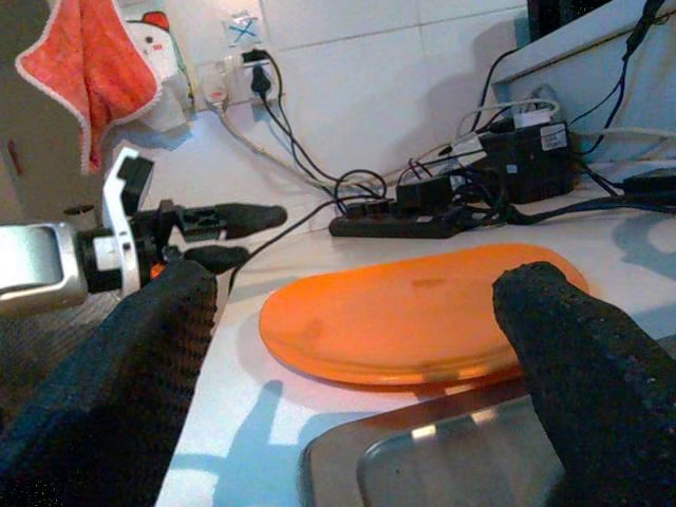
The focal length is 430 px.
the red cloth at (99, 62)-the point at (137, 463) closer to camera - The point at (137, 463)
the point at (181, 67)-the point at (318, 207) closer to camera - The point at (181, 67)
the point at (235, 284)-the point at (306, 64) closer to camera - The point at (235, 284)
range to the point at (339, 60) - 756 mm
real distance the point at (137, 463) to the point at (181, 67) - 745 mm
the point at (480, 98) z-depth - 806 mm
true distance the point at (306, 64) to the red cloth at (99, 62) - 327 mm
